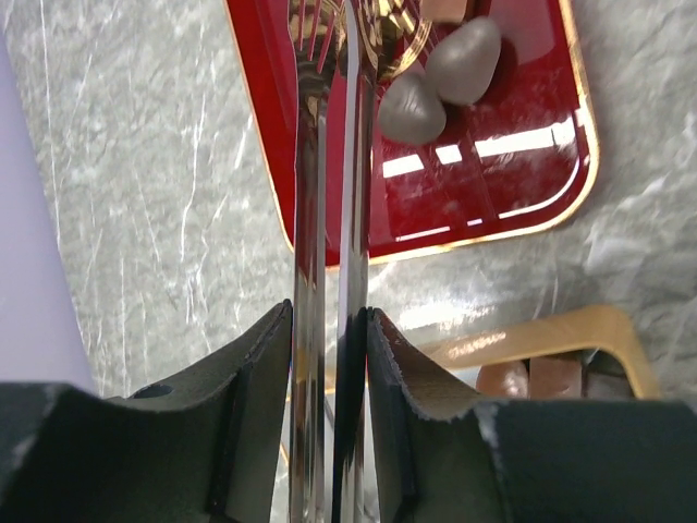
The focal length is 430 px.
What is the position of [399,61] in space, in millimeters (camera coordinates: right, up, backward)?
(26, 103, -215)

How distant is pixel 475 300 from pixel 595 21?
132 millimetres

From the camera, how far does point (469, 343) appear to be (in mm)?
215

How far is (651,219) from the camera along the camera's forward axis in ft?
0.568

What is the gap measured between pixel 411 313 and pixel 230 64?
0.657 ft

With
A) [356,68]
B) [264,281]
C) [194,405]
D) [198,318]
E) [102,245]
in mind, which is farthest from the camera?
[102,245]

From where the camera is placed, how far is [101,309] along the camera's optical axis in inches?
17.67

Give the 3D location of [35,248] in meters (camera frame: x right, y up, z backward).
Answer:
(-0.349, 0.017, -0.473)

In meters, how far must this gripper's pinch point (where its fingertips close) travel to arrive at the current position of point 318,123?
0.076

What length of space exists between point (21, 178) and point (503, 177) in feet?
1.687

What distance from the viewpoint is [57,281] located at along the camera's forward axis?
1.597ft

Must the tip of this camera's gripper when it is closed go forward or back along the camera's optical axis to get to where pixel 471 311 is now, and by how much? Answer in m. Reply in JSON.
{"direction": "forward", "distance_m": 0.074}

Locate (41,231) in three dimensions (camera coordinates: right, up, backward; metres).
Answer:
(-0.346, 0.037, -0.478)

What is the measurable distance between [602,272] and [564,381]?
2.00 inches

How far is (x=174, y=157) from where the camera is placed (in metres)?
0.332

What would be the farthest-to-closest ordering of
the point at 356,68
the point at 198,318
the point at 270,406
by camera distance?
the point at 198,318 > the point at 356,68 > the point at 270,406

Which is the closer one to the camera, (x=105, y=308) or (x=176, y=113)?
(x=176, y=113)

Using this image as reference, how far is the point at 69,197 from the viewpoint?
44.0 cm

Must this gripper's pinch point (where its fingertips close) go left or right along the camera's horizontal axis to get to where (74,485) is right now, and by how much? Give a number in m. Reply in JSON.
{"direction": "left", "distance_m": 0.019}

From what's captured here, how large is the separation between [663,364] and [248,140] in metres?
0.260

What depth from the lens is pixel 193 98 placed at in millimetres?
307

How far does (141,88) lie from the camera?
338 millimetres

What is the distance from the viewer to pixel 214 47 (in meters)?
0.287

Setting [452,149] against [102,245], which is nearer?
[452,149]

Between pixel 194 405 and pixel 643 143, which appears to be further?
pixel 643 143

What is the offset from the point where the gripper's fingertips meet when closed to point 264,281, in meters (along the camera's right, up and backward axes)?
(-0.053, 0.005, -0.155)

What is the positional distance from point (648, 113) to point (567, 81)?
0.033 m
